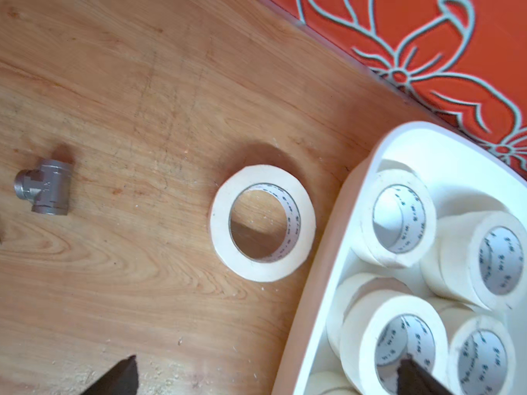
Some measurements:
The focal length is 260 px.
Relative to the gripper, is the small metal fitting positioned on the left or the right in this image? Left
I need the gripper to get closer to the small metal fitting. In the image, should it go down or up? Up
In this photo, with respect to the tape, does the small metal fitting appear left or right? Left
